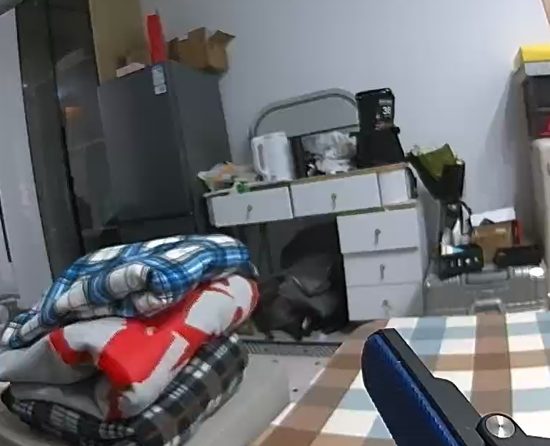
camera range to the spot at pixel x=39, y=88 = 7 ft
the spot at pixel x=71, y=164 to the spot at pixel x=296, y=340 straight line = 5 ft
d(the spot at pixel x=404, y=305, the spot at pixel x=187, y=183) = 3 ft
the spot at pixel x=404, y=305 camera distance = 6 ft
